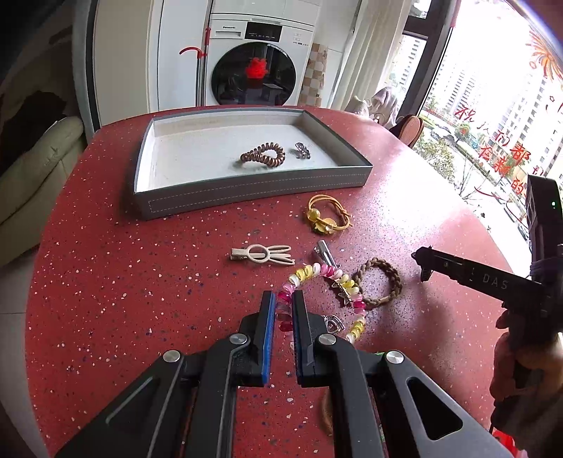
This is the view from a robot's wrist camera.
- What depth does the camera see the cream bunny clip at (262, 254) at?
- 18.6 cm.
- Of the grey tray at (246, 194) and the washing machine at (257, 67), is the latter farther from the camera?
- Yes.
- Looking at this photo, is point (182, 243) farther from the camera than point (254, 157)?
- No.
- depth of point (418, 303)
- 18.7 cm.
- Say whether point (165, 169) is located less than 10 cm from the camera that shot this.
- No.
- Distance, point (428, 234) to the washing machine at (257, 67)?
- 121.9 cm.
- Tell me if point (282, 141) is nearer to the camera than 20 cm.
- No.
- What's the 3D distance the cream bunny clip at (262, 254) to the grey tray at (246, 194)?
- 7.3 cm.
